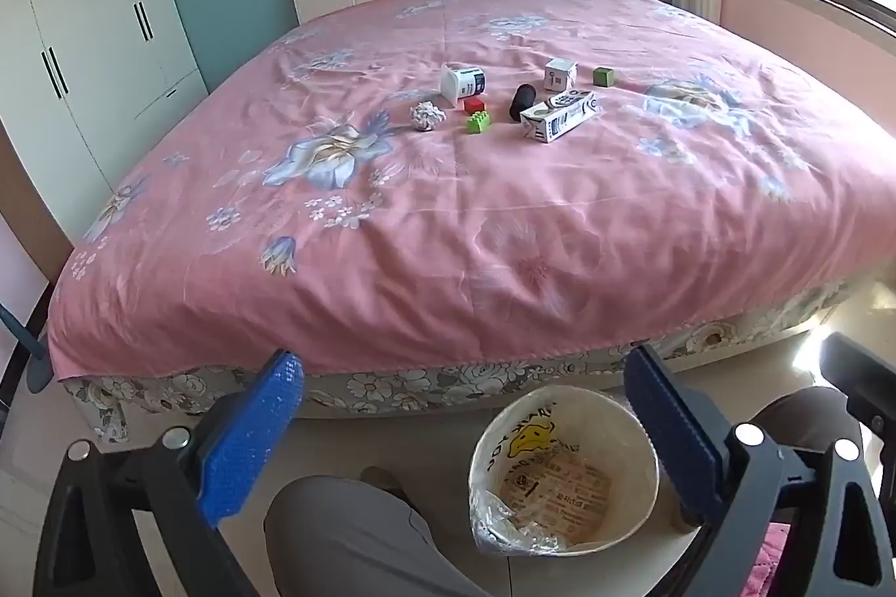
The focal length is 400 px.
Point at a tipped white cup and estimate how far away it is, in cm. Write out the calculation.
Location: (462, 82)
Endpoints: (440, 84), (485, 87)
Span in the image = sqrt((485 - 440)^2 + (87 - 84)^2) = 45 px
Physical span ≈ 8.0 cm
Distance from the camera = focal length * physical span / span in the image = 400 * 8.0 / 45 = 71.1 cm
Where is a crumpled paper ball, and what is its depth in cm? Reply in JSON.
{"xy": [429, 115], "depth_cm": 61.0}
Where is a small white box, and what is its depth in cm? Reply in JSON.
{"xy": [560, 73], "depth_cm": 64.5}
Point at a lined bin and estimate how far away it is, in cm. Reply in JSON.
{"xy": [619, 412], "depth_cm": 49.9}
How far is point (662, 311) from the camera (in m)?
0.435
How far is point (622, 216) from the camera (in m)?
0.421
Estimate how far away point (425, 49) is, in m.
1.001
